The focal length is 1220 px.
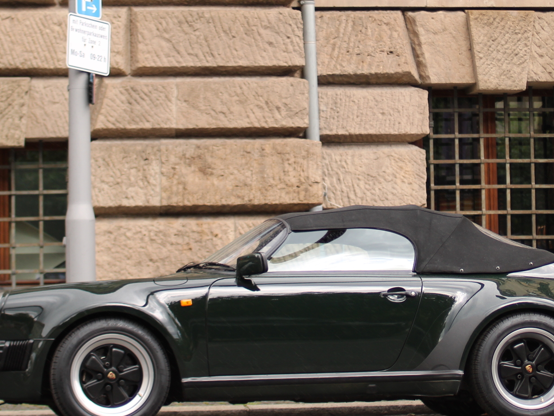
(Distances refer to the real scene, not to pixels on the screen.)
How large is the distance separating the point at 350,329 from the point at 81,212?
8.96ft

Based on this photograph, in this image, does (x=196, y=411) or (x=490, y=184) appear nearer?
(x=196, y=411)

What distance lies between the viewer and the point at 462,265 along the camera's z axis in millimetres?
7652

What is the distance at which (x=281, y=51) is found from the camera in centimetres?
1126

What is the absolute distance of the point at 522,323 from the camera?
7472mm

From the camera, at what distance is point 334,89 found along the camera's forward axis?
11456 mm

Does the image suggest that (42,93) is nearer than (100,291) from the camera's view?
No

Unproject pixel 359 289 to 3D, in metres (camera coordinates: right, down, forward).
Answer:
(0.51, 0.50, 7.49)

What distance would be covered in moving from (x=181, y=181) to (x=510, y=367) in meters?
4.53

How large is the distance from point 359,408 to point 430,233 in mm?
1765

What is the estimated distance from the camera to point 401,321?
7.44 m

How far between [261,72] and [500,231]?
2994mm

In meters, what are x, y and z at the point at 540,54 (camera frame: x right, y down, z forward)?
(2.56, -1.49, 11.65)

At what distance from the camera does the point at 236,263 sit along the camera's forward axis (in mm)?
7643

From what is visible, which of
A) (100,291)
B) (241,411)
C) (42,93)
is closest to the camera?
(100,291)

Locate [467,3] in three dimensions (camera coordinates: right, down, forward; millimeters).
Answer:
(1844, -1983, 11625)

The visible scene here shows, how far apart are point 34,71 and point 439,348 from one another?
549 centimetres

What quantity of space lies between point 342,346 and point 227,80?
442cm

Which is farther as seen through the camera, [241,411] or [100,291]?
[241,411]

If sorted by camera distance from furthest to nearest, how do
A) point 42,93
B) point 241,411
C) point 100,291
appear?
point 42,93
point 241,411
point 100,291

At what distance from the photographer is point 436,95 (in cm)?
1214

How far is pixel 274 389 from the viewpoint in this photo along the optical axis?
7.40m

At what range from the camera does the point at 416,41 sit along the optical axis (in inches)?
455
